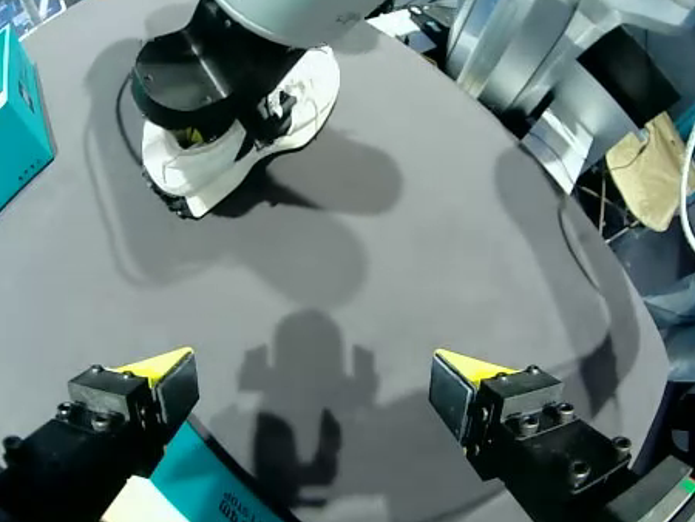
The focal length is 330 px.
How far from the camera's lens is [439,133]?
441 mm

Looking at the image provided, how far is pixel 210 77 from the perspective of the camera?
172 mm

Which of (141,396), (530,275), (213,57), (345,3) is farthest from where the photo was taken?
(530,275)

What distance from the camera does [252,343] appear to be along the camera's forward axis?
1.022 ft

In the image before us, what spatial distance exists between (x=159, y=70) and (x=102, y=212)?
25.3 cm

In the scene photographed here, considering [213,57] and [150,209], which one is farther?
[150,209]

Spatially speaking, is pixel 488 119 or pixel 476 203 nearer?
pixel 476 203

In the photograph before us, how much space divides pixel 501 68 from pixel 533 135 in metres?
0.262

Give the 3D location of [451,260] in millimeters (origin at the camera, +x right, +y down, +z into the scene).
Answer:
(125, 0, 379)

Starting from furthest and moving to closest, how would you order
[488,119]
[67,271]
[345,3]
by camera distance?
[488,119]
[67,271]
[345,3]

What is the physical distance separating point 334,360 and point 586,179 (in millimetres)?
1893

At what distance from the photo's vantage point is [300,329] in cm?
32.5

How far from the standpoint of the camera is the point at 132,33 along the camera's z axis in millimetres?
417

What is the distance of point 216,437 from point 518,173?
531 mm

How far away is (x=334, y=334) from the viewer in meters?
0.330

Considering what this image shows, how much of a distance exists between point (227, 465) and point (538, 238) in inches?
18.99

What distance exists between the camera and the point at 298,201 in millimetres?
367

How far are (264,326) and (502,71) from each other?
796mm

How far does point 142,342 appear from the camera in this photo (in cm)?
28.7

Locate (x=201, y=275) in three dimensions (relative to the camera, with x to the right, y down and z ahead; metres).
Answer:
(-0.153, 0.017, 0.321)

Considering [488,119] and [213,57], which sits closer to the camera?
[213,57]

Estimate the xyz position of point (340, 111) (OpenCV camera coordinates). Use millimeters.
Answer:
(-8, -206, 420)

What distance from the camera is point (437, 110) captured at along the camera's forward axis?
45.7 centimetres
